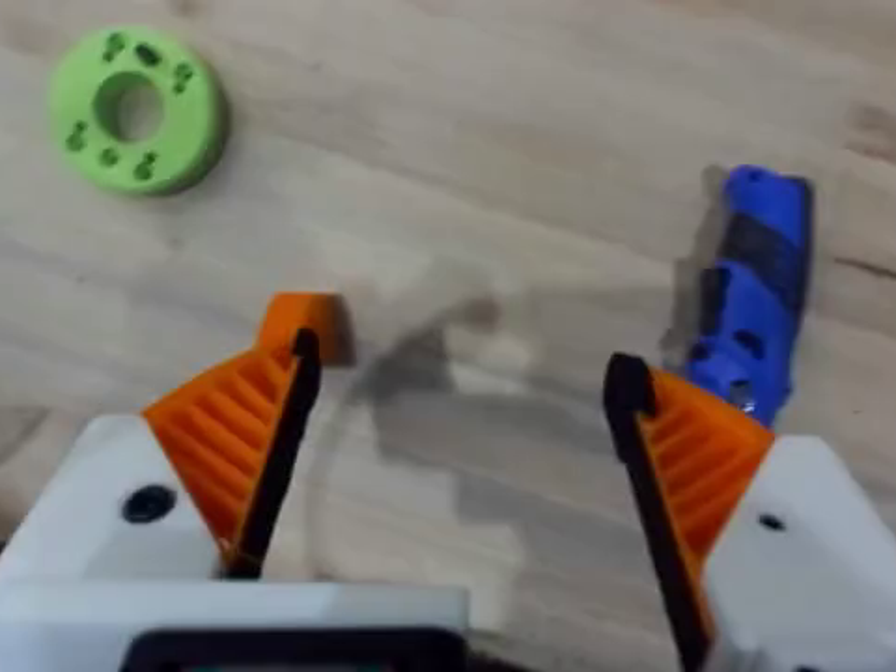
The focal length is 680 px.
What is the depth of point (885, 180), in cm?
37.0
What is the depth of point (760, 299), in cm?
33.5
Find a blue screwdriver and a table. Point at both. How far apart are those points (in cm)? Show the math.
Blue screwdriver: pixel (753, 280), depth ≈ 33.7 cm
Table: pixel (484, 112), depth ≈ 37.2 cm
Difference in the image plane ≈ 16.1 cm
Depth difference = 37.2 - 33.7 = 3.5 cm
Total distance = √(difference in the image plane² + depth difference²) = √(16.1² + 3.5²) = 16.5 cm
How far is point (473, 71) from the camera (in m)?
0.372
